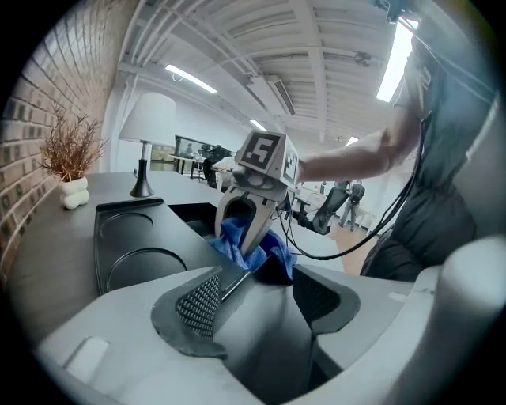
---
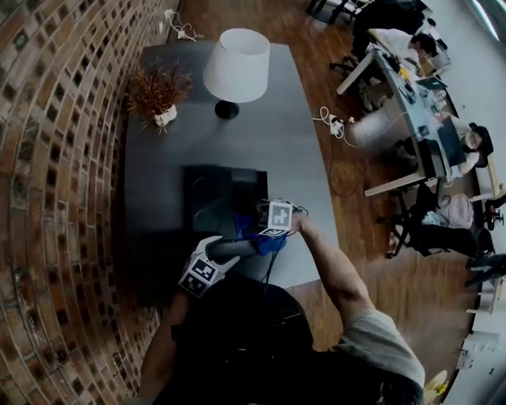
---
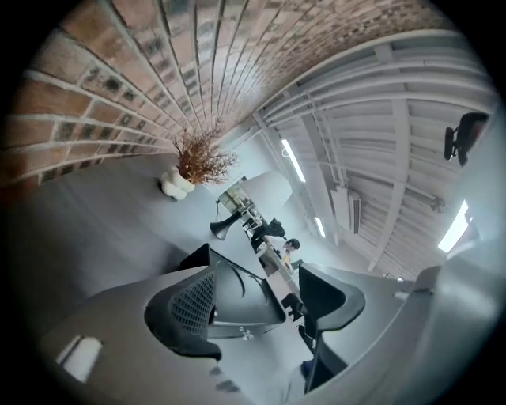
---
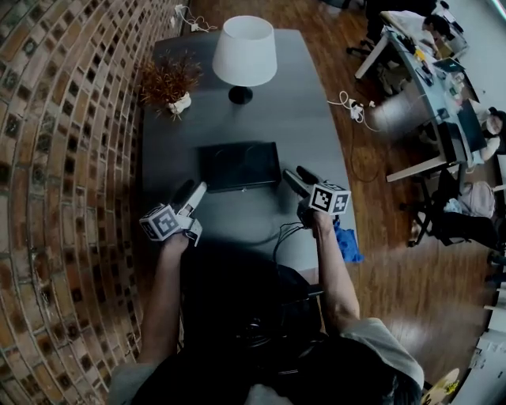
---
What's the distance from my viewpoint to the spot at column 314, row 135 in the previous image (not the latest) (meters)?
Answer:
2.039
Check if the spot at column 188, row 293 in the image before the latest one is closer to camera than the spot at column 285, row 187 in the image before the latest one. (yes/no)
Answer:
Yes.
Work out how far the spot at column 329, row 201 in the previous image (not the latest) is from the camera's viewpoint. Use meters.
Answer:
2.960
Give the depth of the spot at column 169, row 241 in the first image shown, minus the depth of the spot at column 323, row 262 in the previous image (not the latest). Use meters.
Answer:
-3.533
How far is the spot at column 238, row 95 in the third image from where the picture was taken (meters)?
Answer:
0.750
